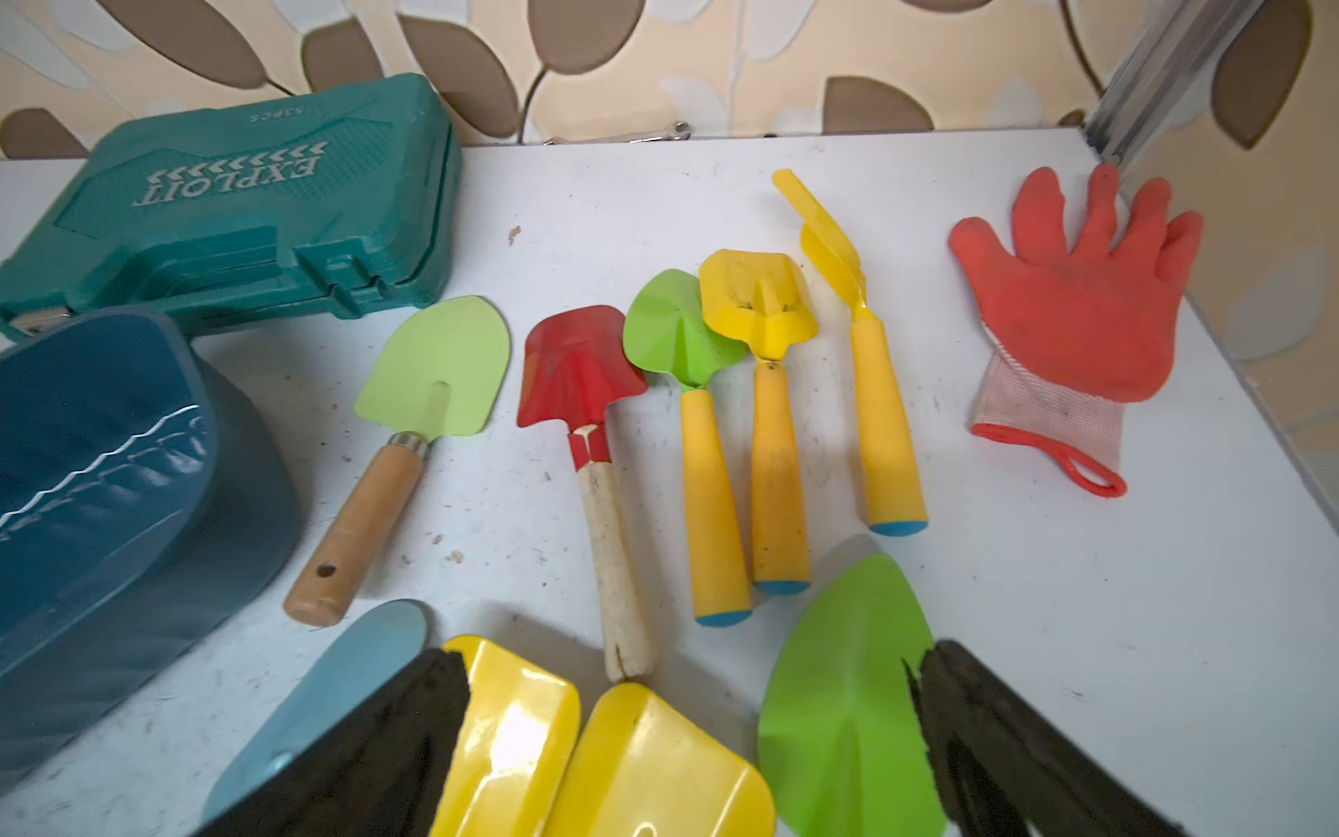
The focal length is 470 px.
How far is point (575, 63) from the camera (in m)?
0.37
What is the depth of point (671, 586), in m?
0.22
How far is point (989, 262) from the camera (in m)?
0.29
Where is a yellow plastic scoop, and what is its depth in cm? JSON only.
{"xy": [895, 501], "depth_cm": 20.9}
